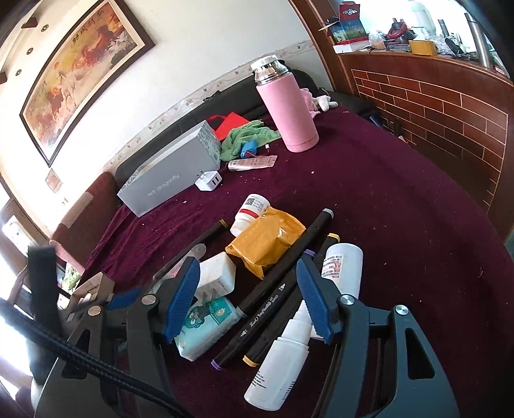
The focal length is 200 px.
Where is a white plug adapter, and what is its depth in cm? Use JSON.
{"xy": [209, 182], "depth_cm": 37.8}
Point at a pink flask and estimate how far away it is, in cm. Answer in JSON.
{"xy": [286, 109], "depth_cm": 28.3}
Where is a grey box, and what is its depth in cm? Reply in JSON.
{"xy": [167, 180], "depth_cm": 43.9}
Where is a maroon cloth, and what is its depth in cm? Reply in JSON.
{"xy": [402, 225], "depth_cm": 15.0}
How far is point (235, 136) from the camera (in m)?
0.50
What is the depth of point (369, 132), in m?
0.26
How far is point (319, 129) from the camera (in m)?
0.34
